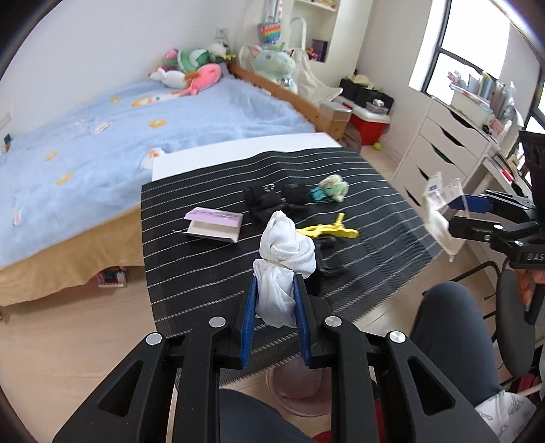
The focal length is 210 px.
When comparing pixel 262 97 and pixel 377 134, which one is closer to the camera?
pixel 262 97

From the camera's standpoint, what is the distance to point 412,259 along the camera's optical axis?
25.7cm

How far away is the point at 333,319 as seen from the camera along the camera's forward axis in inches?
3.04

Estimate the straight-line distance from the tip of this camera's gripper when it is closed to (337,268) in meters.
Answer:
0.117

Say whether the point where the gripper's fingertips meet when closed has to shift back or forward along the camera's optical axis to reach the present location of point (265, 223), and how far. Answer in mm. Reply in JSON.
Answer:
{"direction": "forward", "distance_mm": 109}

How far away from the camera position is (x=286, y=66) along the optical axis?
876 mm

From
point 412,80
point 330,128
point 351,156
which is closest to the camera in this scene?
point 351,156

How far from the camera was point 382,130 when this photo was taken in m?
1.422

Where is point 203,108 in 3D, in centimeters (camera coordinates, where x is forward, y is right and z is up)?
(67.1, -27.1, 46.7)

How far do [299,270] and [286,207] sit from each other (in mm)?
140

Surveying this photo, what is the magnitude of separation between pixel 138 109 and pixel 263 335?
39.84 inches

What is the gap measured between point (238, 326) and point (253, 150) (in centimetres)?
34.7

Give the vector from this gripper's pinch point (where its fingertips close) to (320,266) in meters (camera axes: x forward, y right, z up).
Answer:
(0.094, 0.050, -0.004)

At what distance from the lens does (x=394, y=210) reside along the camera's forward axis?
0.312 meters

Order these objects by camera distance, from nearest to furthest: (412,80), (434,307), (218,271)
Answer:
(218,271) < (434,307) < (412,80)

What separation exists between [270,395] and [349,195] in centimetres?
59.0

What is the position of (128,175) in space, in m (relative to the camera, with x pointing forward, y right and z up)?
(0.391, -0.341, 0.129)

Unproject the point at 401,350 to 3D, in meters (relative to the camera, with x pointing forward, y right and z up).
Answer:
(0.057, 0.046, -0.043)

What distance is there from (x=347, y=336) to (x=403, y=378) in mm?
28

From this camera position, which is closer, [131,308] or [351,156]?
[351,156]

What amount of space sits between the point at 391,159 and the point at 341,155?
1409 mm

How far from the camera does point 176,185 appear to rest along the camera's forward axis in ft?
0.956

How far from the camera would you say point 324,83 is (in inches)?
51.95

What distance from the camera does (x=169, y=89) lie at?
2.839 ft

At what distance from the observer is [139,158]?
42.7 centimetres

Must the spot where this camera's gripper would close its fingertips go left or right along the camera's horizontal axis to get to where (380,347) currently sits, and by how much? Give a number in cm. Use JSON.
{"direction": "right", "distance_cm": 4.3}

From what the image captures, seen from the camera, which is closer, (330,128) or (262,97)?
(330,128)
